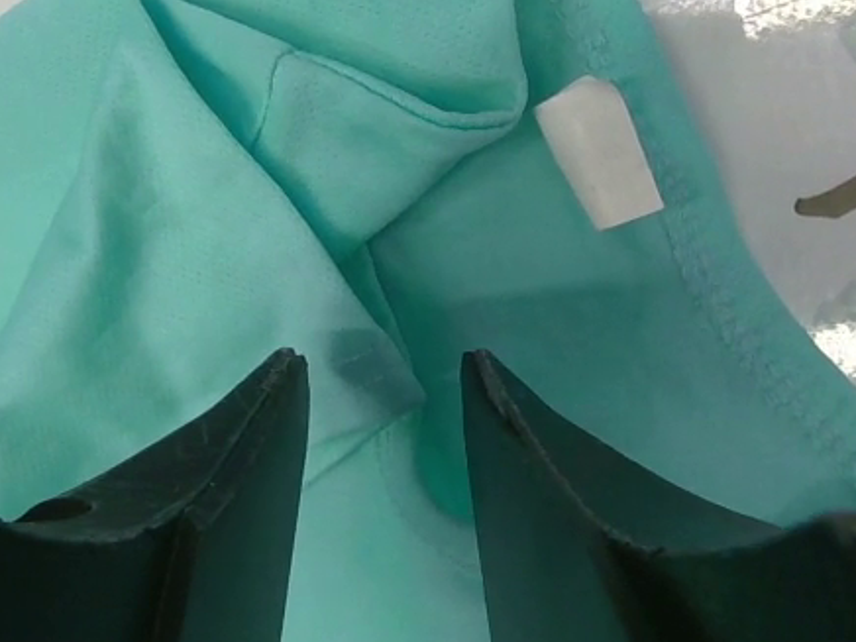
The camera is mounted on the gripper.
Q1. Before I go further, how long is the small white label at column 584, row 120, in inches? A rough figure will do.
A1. 1in.

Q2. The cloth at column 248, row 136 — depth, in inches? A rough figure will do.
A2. 6in.

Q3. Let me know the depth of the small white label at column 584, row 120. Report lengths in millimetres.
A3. 136mm.

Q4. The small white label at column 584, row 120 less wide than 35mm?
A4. Yes.

